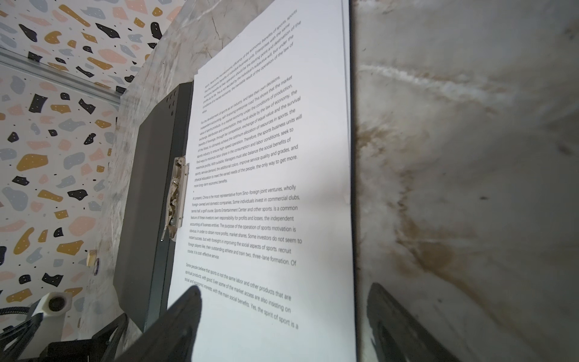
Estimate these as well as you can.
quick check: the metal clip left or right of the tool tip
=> left
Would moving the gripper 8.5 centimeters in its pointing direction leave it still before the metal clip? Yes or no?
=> Yes
